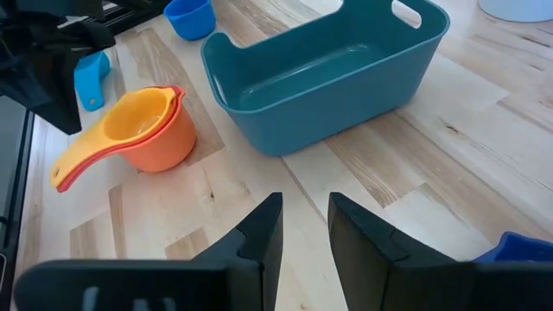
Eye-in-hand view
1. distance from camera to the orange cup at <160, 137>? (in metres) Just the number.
0.258
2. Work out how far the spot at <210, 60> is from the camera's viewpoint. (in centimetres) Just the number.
27.6
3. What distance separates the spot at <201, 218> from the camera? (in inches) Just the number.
10.0
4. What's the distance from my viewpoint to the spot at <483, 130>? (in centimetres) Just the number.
24.9
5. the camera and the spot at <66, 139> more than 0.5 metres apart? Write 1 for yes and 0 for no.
0
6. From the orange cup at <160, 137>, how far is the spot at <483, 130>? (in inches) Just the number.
11.5
